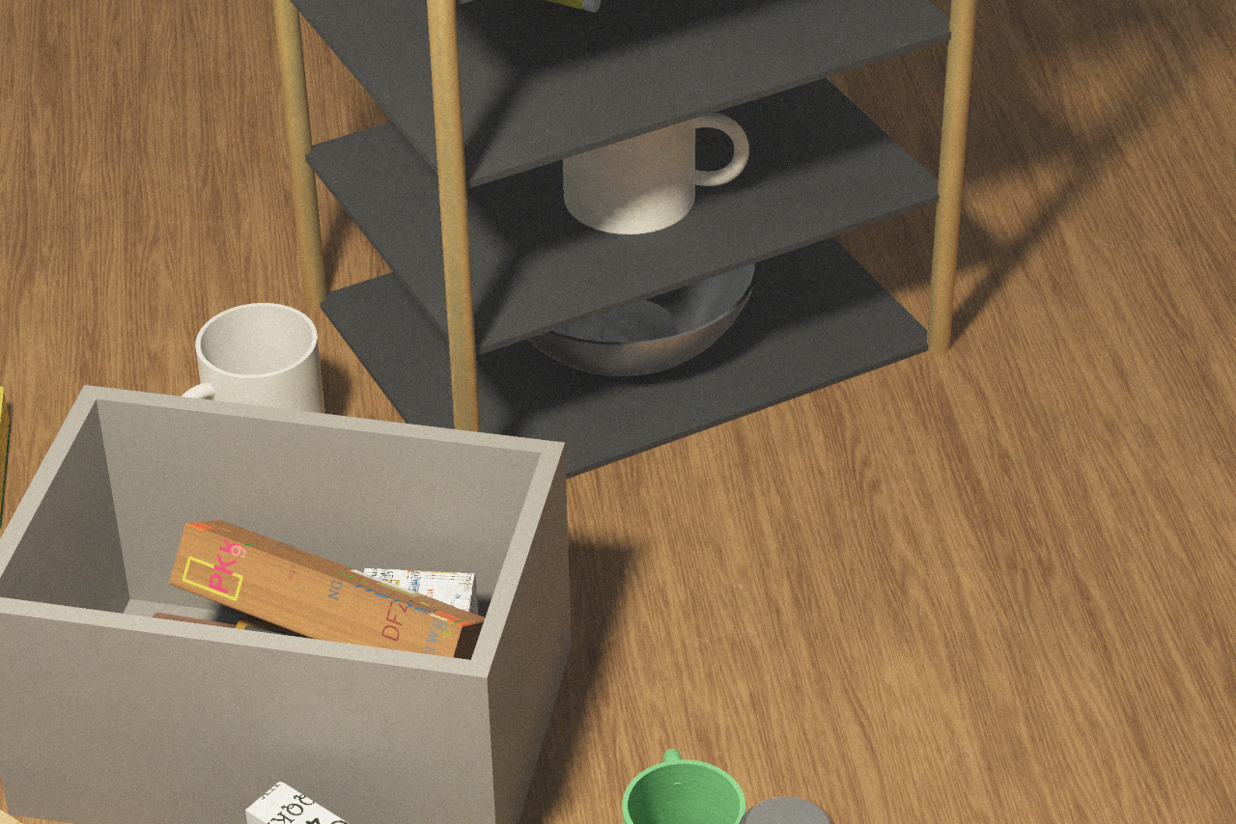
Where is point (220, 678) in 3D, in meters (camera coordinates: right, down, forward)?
(-0.221, 0.148, 1.574)

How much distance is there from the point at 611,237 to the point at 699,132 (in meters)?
0.139

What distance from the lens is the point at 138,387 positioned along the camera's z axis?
1.996 metres

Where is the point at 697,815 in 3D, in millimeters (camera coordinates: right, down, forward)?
(45, 228, 1600)

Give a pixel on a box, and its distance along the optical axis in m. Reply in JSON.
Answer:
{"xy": [317, 593], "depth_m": 1.681}

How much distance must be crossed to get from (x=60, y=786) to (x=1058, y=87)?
103.6 cm

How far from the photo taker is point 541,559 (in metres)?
1.650

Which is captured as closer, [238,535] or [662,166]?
[238,535]

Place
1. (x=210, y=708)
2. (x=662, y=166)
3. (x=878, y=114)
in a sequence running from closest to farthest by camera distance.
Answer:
1. (x=210, y=708)
2. (x=662, y=166)
3. (x=878, y=114)

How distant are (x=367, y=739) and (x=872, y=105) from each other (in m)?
0.872

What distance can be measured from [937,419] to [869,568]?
162mm

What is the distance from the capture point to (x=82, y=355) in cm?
202.5

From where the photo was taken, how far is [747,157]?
189.8cm

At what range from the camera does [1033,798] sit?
168.7 centimetres

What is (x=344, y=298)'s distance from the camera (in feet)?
6.773

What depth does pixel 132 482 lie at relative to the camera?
1758mm

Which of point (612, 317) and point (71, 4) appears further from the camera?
point (71, 4)

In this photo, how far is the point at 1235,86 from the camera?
2.275 meters
